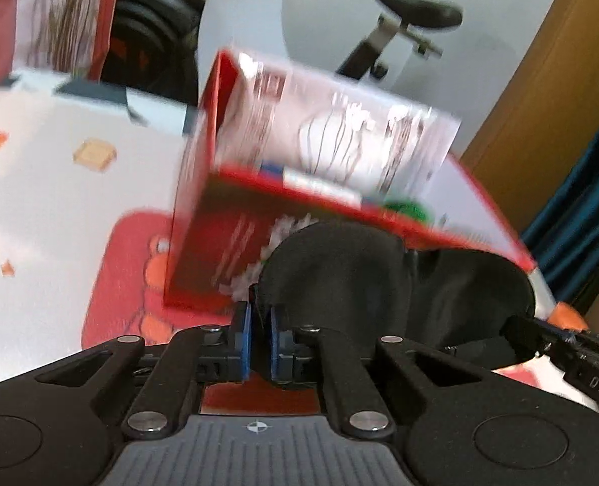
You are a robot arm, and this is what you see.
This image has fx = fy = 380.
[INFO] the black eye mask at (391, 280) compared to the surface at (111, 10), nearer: The black eye mask at (391, 280).
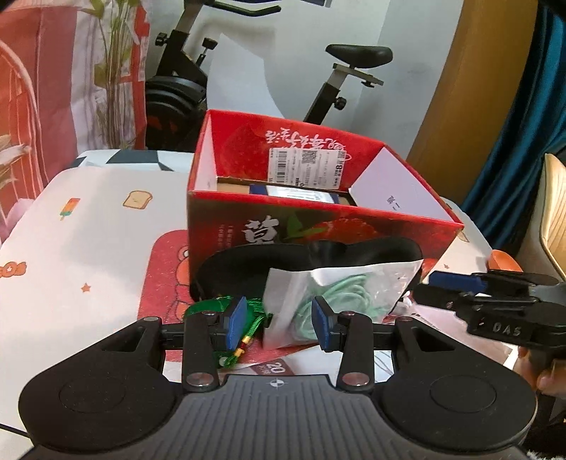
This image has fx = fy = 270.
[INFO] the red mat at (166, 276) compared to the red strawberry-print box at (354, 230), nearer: The red strawberry-print box.
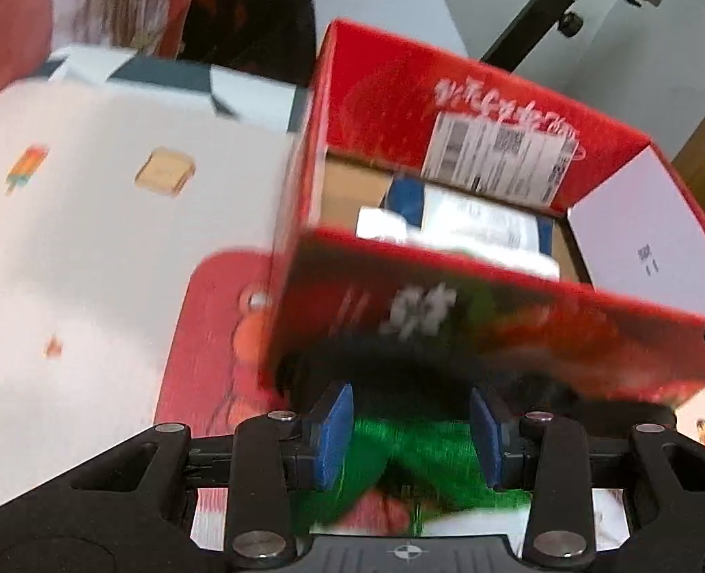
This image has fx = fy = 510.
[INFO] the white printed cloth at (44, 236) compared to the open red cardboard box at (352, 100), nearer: The white printed cloth.
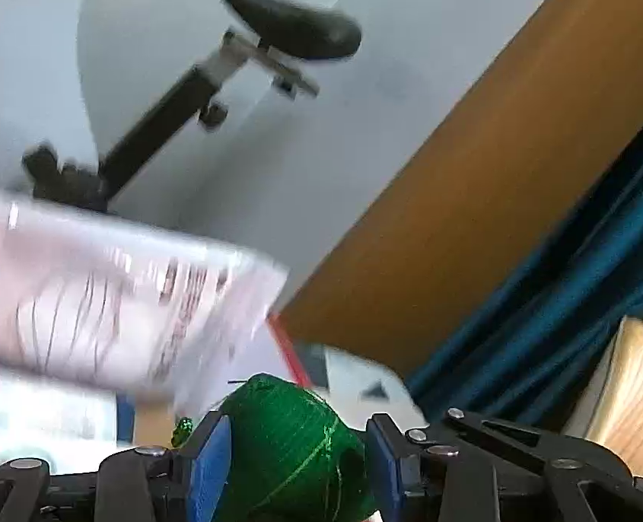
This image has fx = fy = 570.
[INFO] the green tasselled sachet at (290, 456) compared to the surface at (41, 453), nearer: The green tasselled sachet at (290, 456).
